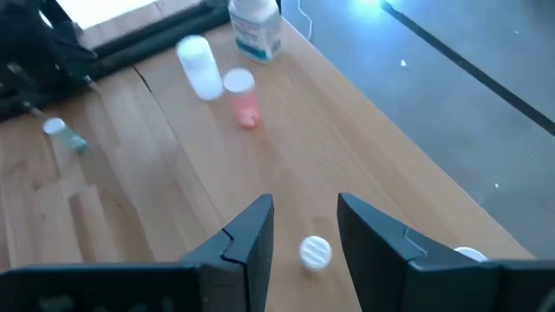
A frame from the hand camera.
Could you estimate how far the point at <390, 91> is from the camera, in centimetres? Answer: Somewhere near 157.6 centimetres.
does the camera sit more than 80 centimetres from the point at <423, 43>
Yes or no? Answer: yes
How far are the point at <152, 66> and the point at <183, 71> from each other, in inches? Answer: Around 10.5 inches.
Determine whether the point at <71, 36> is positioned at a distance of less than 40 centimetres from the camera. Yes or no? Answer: no
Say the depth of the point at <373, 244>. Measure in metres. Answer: 0.075 metres.
